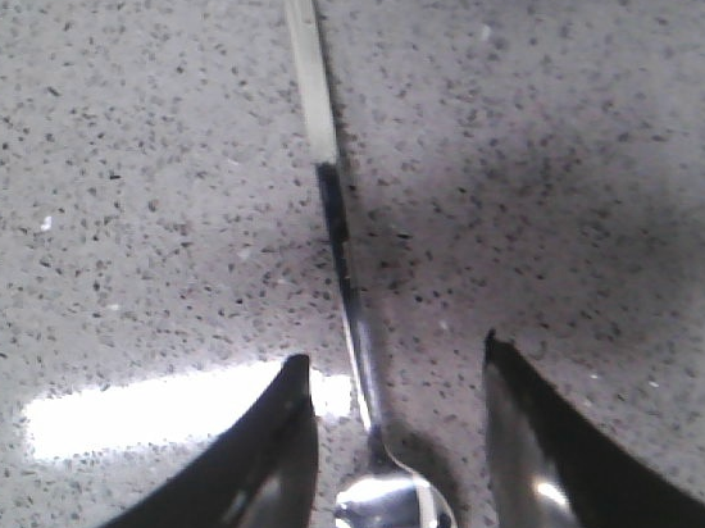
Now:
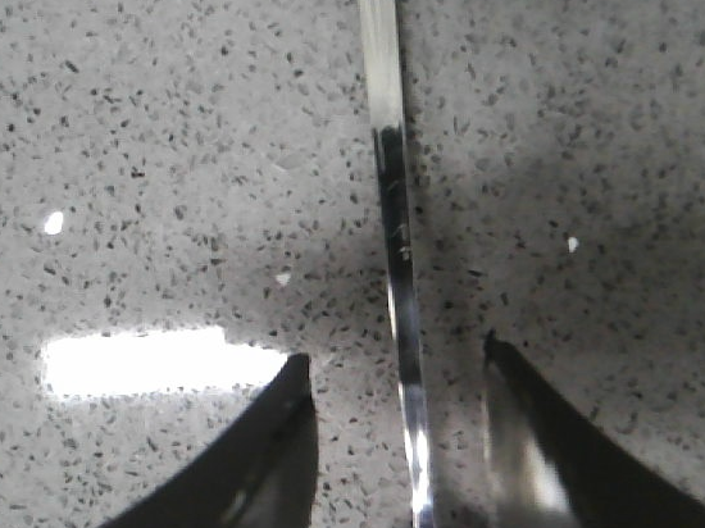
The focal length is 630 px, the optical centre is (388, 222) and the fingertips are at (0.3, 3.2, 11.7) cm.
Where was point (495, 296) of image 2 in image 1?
[421, 254]
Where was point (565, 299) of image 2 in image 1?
[478, 251]
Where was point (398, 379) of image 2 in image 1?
[347, 334]
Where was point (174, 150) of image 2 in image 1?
[144, 154]
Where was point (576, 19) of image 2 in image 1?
[462, 24]
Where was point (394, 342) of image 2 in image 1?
[341, 301]
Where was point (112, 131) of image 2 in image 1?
[90, 142]
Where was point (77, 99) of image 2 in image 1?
[60, 118]
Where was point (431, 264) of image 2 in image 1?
[366, 232]
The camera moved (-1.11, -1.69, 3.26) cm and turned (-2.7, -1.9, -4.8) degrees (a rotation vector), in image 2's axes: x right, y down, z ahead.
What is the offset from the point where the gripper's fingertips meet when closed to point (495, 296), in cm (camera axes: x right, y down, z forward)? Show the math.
Same point in image 1: (421, 254)
Lens distortion: small
With the camera's turn undone = (421, 254) rotated by (2.7, 1.9, 4.8) degrees = (440, 228)
Disparity in y = 228 - 296 = -68 px
Pixels from centre = 228 - 222 = 6 px
Depth = (focal length · move down - pixels from centre · move ahead) / disparity = (630 · (-1.69) - 6 · 3.26) / (-68) = (-1064.7 - 19.56) / (-68) = -1084.26 / (-68) = 15.9 cm
Right of the camera = (x - centre x) · depth / focal length = (495 - 388) · 15.9 / 630 = 2.7 cm
Down from the camera = (y - centre y) · depth / focal length = (296 - 222) · 15.9 / 630 = 1.9 cm
Offset = (right, down, depth) - fingertips = (2.7, 1.9, 15.9) - (0.3, 3.2, 11.7) = (2.4, -1.3, 4.2) cm
Between the fingers? no
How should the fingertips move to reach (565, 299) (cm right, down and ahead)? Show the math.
Same point in image 1: (478, 251)
Lens distortion: small
With the camera's turn undone = (478, 251) rotated by (2.7, 1.9, 4.8) degrees = (498, 230)
Disparity in y = 230 - 299 = -69 px
Pixels from centre = 230 - 222 = 8 px
Depth = (focal length · move down - pixels from centre · move ahead) / disparity = (630 · (-1.69) - 8 · 3.26) / (-69) = (-1064.7 - 26.08) / (-69) = -1090.78 / (-69) = 15.8 cm
Right of the camera = (x - centre x) · depth / focal length = (565 - 388) · 15.8 / 630 = 4.4 cm
Down from the camera = (y - centre y) · depth / focal length = (299 - 222) · 15.8 / 630 = 1.9 cm
Offset = (right, down, depth) - fingertips = (4.4, 1.9, 15.8) - (0.3, 3.2, 11.7) = (4.1, -1.3, 4.1) cm
Between the fingers? no
